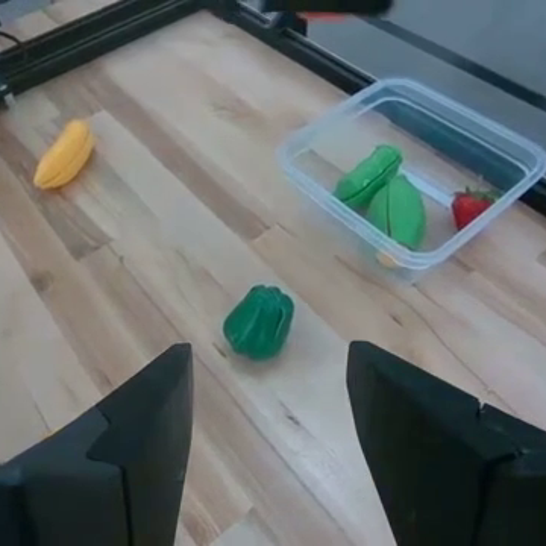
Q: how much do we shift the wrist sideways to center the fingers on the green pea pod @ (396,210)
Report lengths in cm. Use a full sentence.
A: Compared with the fingertips, the green pea pod @ (396,210) sits off to the side by 12.7 centimetres right.
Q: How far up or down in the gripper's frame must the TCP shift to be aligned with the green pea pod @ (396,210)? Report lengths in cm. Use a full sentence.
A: In the end effector's frame, the vertical correction needed to align with the green pea pod @ (396,210) is 3.4 centimetres down.
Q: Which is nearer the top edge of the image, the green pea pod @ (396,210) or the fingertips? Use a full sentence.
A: The green pea pod @ (396,210) is nearer the top of the image than the fingertips.
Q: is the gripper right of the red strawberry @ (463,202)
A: No
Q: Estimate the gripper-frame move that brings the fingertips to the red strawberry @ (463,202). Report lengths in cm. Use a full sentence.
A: In the end effector's frame, the offset from the fingertips to the red strawberry @ (463,202) is 19.4 centimetres right, 3.3 centimetres down and 32.3 centimetres forward.
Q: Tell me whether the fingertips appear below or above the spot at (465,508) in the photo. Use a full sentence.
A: In the photo, the fingertips are above the spot at (465,508).
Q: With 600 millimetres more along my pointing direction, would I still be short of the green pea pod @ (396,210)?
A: No
